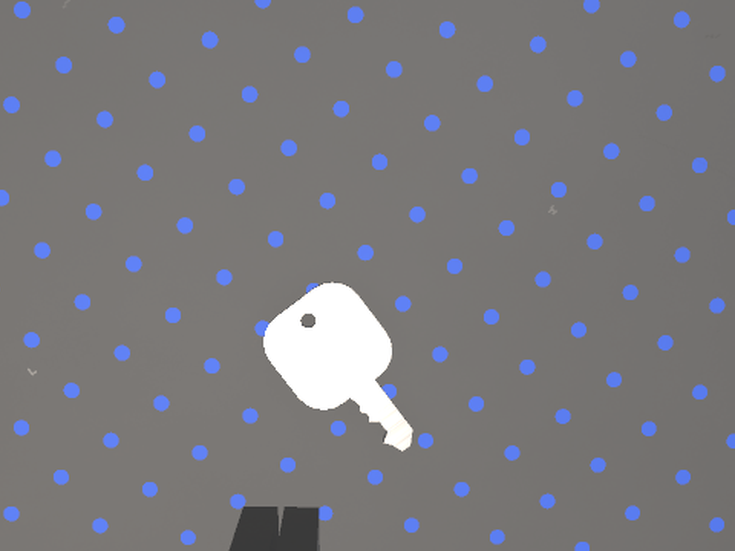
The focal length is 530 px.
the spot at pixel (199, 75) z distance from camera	12.9 centimeters
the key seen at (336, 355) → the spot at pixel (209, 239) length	4.4 centimeters
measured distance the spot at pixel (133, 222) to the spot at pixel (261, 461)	7.0 centimeters
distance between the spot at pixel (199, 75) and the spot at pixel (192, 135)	1.5 centimeters
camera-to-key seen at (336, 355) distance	13.3 centimeters
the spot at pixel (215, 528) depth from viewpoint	13.7 centimeters
